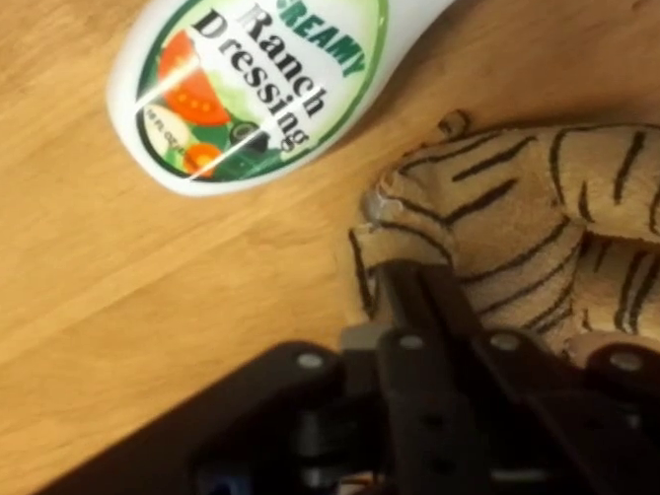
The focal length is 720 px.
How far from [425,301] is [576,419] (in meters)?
0.05

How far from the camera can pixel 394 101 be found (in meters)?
0.23

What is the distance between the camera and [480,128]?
0.23 metres

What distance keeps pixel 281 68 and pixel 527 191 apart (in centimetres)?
7.0

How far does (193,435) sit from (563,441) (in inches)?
1.94

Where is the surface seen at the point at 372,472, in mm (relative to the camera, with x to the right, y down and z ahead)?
(7, 40, 128)

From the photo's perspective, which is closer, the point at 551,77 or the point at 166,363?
the point at 551,77

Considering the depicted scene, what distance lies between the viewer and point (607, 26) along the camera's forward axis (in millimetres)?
212

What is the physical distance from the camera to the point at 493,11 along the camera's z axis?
0.698 ft

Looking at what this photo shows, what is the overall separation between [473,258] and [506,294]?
0.01 meters

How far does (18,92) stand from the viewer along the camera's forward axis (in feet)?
0.77

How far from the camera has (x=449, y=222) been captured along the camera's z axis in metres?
0.19

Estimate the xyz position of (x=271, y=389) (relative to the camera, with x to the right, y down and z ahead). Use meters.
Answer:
(-0.009, 0.022, 0.112)

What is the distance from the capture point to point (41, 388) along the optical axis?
0.30 meters

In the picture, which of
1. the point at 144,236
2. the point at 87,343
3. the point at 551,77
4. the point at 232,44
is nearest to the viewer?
the point at 232,44

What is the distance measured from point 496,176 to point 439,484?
117 millimetres

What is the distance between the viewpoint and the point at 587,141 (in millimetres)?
184

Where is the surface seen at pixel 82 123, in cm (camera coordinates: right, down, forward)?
(-8.3, -4.2, 23.8)

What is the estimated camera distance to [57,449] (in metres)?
0.31

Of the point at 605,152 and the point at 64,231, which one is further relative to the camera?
the point at 64,231

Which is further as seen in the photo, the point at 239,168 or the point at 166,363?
the point at 166,363

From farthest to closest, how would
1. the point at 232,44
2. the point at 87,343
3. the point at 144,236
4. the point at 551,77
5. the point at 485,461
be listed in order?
the point at 87,343, the point at 144,236, the point at 551,77, the point at 232,44, the point at 485,461
